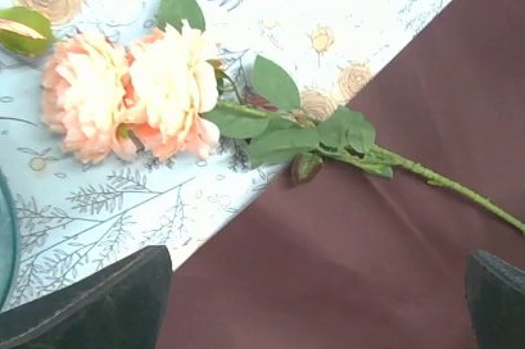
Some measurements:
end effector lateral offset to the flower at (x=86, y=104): 0.12 meters left
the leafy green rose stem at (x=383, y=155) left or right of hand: right
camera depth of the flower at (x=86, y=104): 0.26 meters
